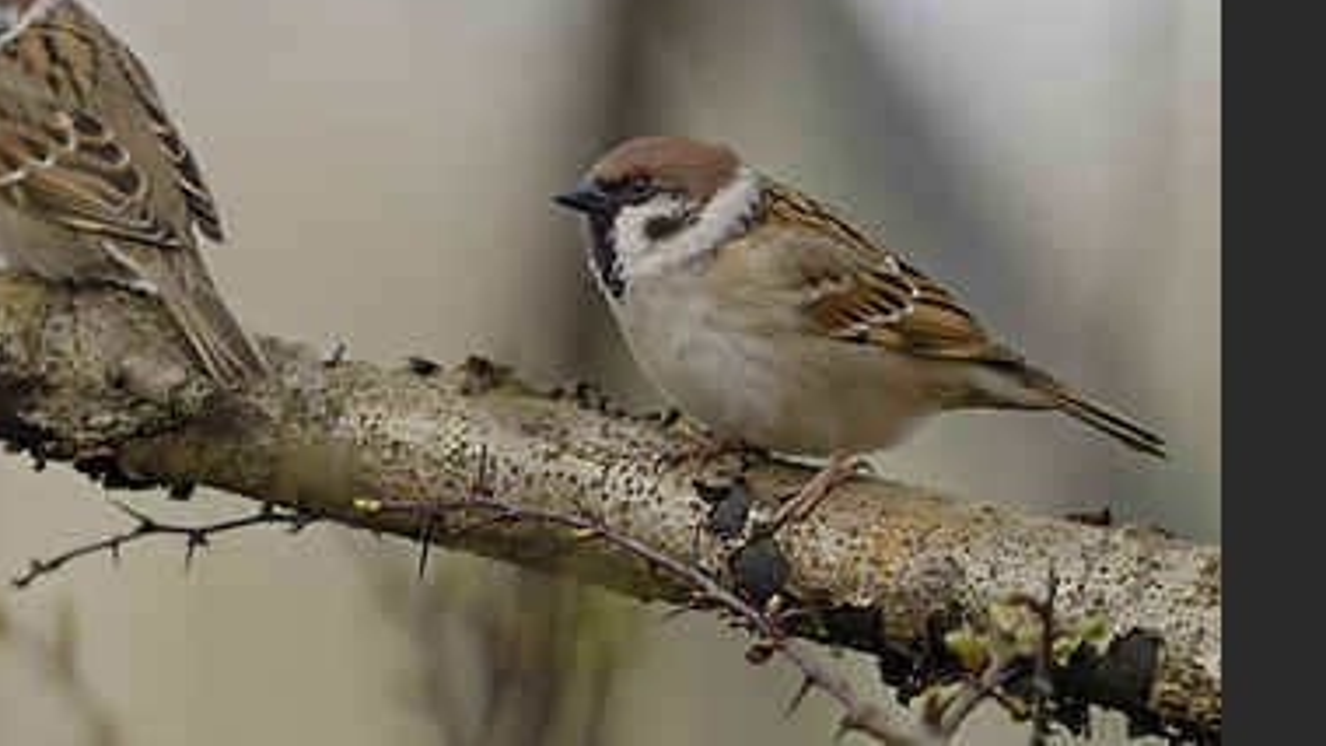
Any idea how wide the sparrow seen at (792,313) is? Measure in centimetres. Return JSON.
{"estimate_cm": 5.7}

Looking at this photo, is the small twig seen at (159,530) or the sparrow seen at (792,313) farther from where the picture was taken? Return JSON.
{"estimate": "sparrow"}

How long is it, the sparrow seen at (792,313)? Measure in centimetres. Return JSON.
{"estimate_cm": 14.0}

